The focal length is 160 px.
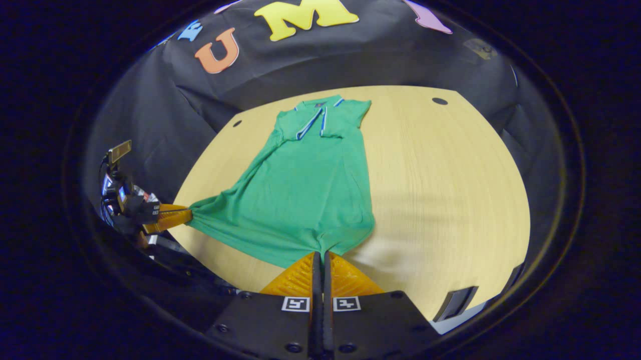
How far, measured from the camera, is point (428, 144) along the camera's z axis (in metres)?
0.273

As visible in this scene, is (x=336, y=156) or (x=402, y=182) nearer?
(x=402, y=182)

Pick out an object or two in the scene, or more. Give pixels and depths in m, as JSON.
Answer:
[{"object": "shirt", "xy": [305, 190], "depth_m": 0.297}, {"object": "round wooden table", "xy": [451, 190], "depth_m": 0.206}]

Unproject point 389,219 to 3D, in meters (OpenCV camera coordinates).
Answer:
(0.103, 0.060, 0.220)

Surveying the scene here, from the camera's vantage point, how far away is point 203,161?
21.71 inches

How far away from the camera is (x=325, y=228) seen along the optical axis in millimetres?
240

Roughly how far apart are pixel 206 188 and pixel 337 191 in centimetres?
41.6

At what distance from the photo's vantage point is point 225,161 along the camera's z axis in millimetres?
470

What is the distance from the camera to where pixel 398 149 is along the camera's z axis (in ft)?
0.951

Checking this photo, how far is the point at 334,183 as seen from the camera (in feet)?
0.944

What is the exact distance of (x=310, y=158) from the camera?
0.344 meters

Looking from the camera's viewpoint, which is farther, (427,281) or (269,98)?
(269,98)

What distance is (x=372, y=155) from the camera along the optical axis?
0.301 meters

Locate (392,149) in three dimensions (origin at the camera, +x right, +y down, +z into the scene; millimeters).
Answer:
(144, -80, 295)

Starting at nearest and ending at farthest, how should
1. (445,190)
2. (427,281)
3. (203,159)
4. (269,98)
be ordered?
(427,281) < (445,190) < (203,159) < (269,98)

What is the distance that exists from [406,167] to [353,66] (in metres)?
0.497

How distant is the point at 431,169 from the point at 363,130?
7.43 inches

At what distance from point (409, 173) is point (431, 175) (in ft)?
0.137
